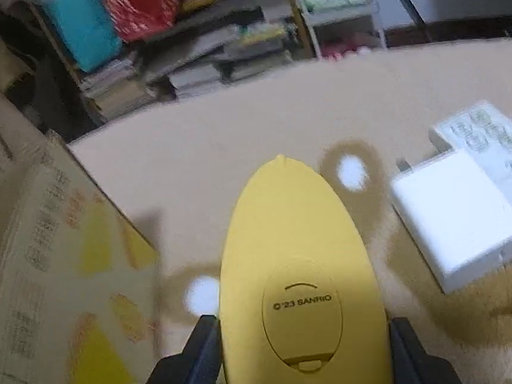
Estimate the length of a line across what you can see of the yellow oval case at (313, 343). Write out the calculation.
Actual size ≈ 5.4 cm
Endpoints: (223, 353), (387, 336)
Size in pixels = sqrt((387 - 223)^2 + (353 - 336)^2) = 165 px
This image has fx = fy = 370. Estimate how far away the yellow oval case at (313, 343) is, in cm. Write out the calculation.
Depth = focal length * actual size / size in pixels = 370 * 5.4 / 165 = 12.1 cm
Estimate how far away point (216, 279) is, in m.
0.212
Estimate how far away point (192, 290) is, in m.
0.212
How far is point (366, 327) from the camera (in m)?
0.117
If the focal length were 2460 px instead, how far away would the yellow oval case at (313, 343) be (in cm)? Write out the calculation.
Depth = focal length * actual size / size in pixels = 2460 * 5.4 / 165 = 80.5 cm
